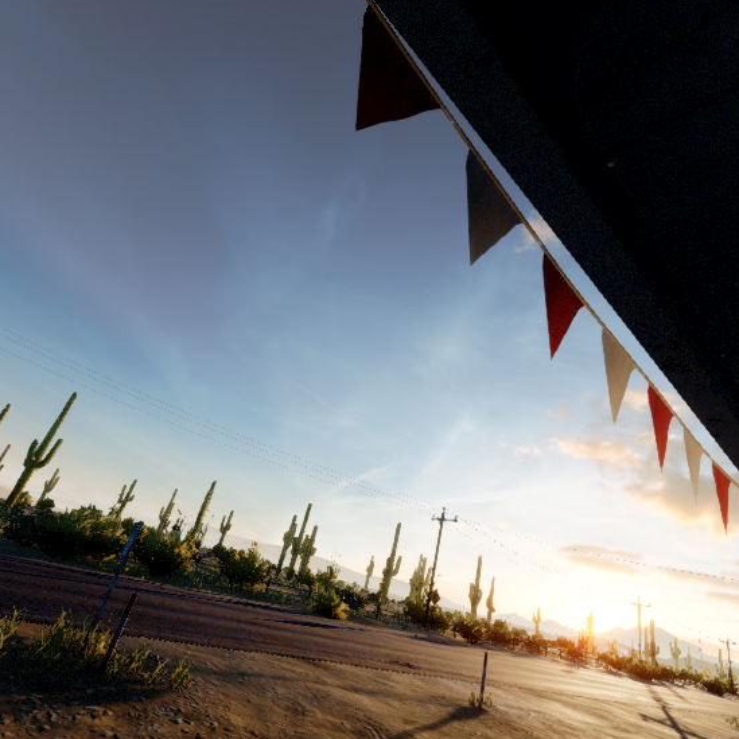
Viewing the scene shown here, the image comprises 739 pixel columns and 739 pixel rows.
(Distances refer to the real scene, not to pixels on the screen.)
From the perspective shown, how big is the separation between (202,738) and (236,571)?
60.5ft

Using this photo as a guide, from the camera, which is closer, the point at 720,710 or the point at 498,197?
the point at 498,197

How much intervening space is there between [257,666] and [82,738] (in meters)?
4.35

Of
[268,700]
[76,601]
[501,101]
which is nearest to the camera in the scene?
[501,101]

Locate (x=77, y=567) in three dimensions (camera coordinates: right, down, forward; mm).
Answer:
(-9851, 6665, 14251)

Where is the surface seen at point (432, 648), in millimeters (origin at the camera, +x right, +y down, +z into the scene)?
(2803, 12389, 18905)

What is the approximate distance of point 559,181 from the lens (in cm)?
211

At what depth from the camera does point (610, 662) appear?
141 ft

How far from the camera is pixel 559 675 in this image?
73.7 ft

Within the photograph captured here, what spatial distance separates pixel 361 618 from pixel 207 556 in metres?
28.4

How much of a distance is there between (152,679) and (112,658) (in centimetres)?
60

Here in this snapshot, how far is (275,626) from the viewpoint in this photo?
12598mm

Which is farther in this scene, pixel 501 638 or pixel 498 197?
pixel 501 638

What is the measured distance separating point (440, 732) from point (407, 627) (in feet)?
71.6

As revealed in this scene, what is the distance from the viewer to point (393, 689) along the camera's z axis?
29.6 feet

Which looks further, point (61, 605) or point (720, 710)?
point (720, 710)

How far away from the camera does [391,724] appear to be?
6.65 m

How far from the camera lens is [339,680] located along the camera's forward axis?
8521 mm

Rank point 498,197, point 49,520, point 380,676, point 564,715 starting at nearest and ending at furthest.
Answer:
1. point 498,197
2. point 380,676
3. point 564,715
4. point 49,520

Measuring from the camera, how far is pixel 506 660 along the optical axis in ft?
75.3

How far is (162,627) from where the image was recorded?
8413mm

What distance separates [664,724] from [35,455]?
1675 inches

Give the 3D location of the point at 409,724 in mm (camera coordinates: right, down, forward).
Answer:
(670, 5928, 7059)
